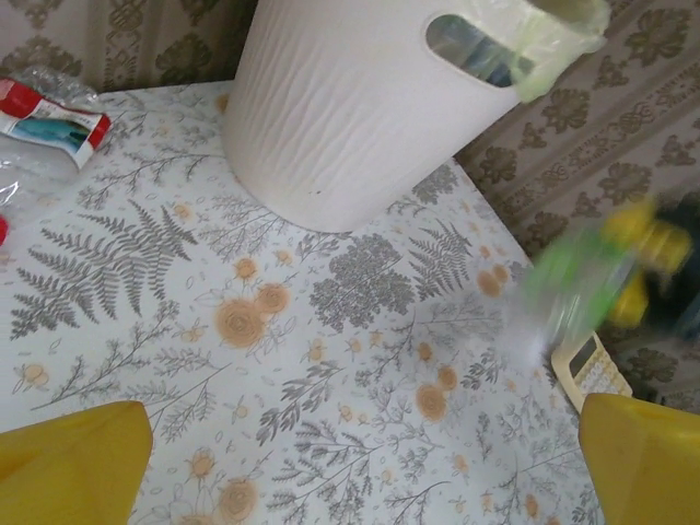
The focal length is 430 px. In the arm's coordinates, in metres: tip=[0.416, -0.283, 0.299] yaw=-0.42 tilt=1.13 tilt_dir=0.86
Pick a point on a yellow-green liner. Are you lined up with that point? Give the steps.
Yellow-green liner: at (563, 33)
Where the gripper would land if lowered vertically: (159, 509)
Offset right in the image ~ 0.139 m
Offset up in the image ~ 0.246 m
Image right, in the arm's axes = (cos(yaw), sin(yaw)) = (cos(-0.42), sin(-0.42)) = (0.913, -0.408)
Image up, in the arm's axes = (-sin(yaw), cos(yaw)) = (0.408, 0.913)
Move = offset right * image right + offset up * image up = 0.139 * (0.913, -0.408) + 0.246 * (0.408, 0.913) = (0.227, 0.168) m
Target = tip + move = (0.416, -0.283) + (0.227, 0.168) = (0.643, -0.115) m
Distance to move = sqrt(0.227**2 + 0.168**2) = 0.282 m
Lined up (within 0.02 m)? 0.282 >= 0.02, so no
